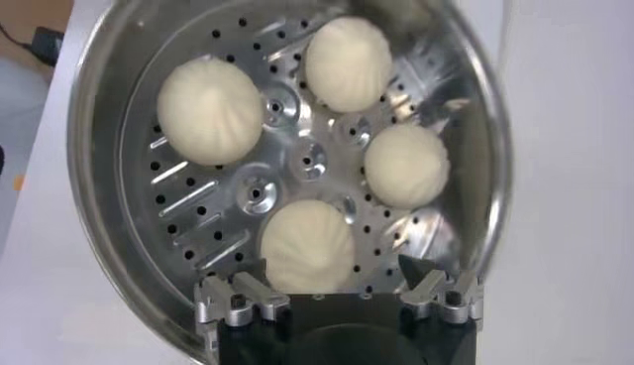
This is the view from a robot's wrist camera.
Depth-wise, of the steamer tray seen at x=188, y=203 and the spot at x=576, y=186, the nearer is the steamer tray seen at x=188, y=203.
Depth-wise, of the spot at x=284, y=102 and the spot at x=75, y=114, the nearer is the spot at x=75, y=114.
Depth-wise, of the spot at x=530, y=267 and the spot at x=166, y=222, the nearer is the spot at x=166, y=222.
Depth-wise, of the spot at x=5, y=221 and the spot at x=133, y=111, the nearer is the spot at x=133, y=111.
